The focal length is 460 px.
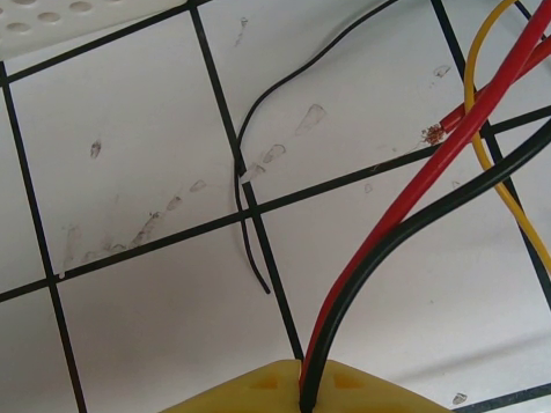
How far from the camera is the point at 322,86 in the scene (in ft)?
0.64

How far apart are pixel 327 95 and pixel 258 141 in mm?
35

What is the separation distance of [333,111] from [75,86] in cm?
12.2

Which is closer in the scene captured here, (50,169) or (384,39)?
(384,39)

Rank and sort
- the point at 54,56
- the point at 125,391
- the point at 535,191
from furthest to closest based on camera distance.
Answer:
the point at 54,56, the point at 125,391, the point at 535,191

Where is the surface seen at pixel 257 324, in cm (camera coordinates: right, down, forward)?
(-0.7, 4.9, 18.9)

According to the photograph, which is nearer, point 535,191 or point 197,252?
point 535,191

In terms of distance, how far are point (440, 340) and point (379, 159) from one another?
2.99 inches

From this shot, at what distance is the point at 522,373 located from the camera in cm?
16.7

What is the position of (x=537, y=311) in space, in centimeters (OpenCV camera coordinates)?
(10.0, 4.0, 16.8)

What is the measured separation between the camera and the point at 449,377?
172 mm

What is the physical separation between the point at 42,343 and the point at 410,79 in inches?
7.80

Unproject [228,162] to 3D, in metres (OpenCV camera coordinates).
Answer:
(-0.020, -0.019, 0.199)

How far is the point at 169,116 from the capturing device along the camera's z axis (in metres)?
0.21

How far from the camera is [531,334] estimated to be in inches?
6.59

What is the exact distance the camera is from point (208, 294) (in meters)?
0.20

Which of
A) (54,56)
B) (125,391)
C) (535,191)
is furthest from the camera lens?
(54,56)

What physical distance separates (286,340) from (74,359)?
9.6cm

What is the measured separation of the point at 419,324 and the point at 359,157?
0.232ft

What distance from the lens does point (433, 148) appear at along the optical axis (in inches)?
7.19

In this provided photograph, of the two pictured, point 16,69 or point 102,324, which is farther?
point 16,69

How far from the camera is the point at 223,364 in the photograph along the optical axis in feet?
0.62

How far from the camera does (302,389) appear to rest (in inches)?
2.83
